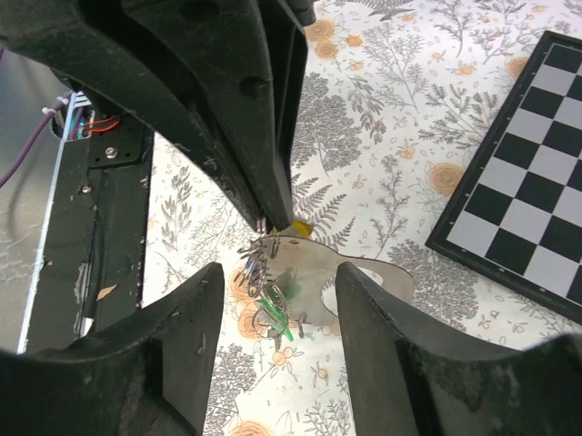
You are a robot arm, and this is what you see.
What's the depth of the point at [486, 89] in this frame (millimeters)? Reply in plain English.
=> It's roughly 467 millimeters from the lens.
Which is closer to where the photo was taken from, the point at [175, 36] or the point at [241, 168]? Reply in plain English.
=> The point at [175, 36] is closer to the camera.
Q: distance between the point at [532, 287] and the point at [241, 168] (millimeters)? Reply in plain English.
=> Looks like 318 millimeters.
